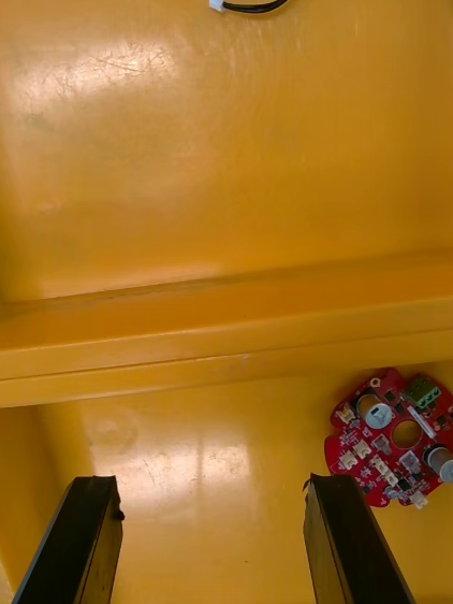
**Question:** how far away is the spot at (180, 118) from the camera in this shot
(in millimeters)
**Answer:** 221

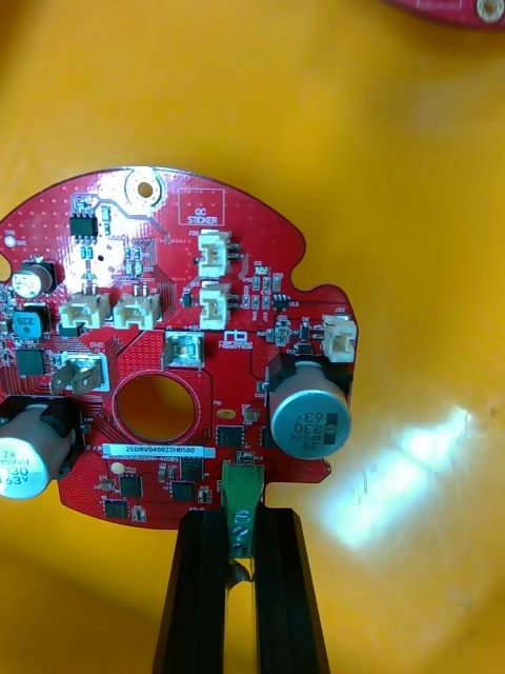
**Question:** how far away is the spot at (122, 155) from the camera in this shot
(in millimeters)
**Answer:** 107

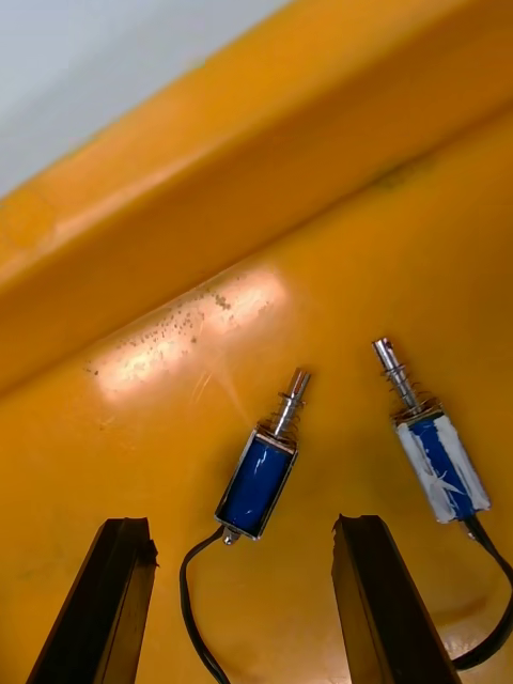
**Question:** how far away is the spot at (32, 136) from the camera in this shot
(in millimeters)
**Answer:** 150

